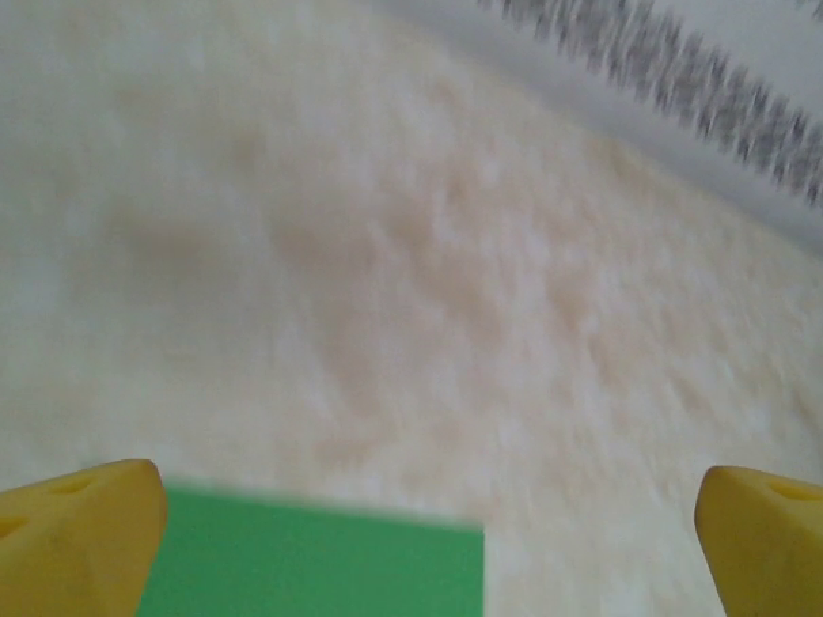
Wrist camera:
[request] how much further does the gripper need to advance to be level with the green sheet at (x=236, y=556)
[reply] 8.7 centimeters
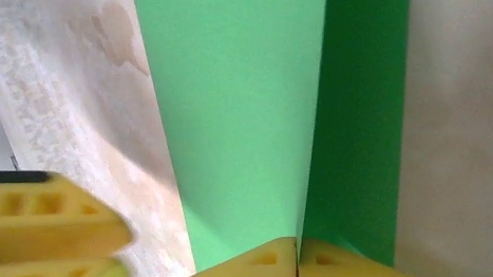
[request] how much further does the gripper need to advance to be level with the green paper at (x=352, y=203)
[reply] 0.5 centimeters
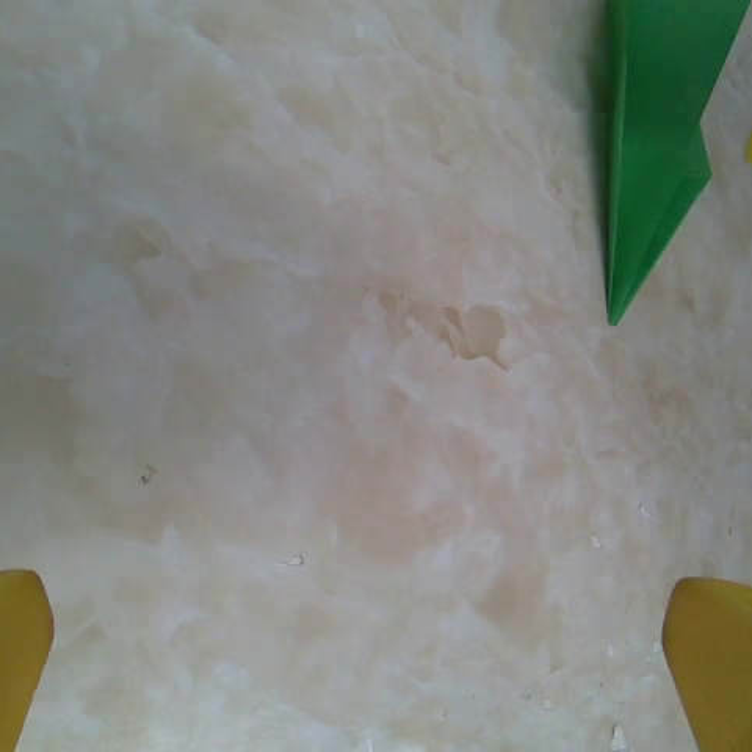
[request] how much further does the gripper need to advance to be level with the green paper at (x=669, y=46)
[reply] 32.5 centimeters
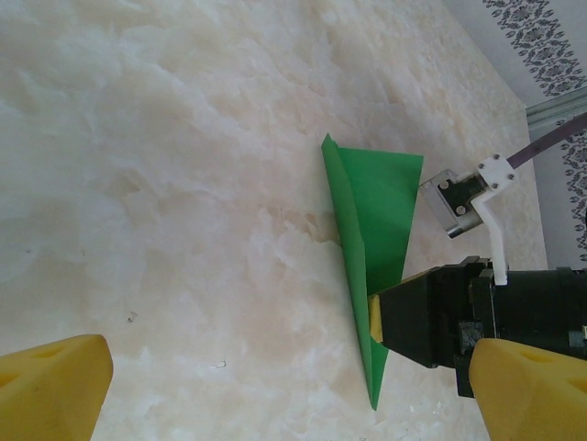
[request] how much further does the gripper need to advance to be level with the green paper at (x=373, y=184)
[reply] 21.6 centimeters
